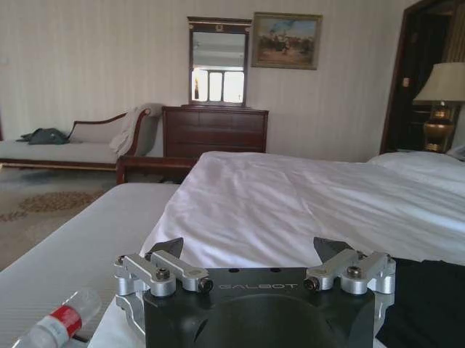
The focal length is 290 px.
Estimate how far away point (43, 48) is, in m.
3.33
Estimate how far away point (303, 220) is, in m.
0.77
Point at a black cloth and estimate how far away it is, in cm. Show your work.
Pixel: (49, 135)
Opposite edges: (21, 136), (66, 136)
Size in the image = 66 - 21 = 45 px
True size: about 52.1 cm
Depth = focal length * true size / size in the image = 290 * 52.1 / 45 = 335.8 cm
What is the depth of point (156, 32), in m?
3.32
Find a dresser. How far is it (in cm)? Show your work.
Pixel: (196, 130)
Opposite edges: (163, 131), (266, 131)
Size in the image = 266 - 163 = 103 px
True size: about 112.7 cm
Depth = focal length * true size / size in the image = 290 * 112.7 / 103 = 317.3 cm
